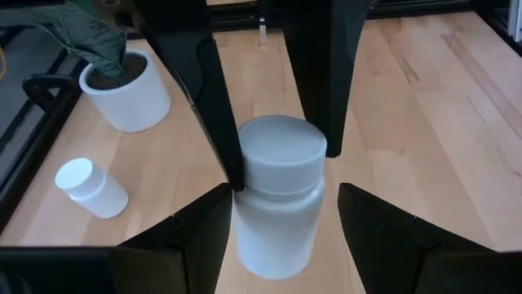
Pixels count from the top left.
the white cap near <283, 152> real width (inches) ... 1.2
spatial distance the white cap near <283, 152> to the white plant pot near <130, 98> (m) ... 0.297
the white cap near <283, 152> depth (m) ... 0.094
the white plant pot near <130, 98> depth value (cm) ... 32.7
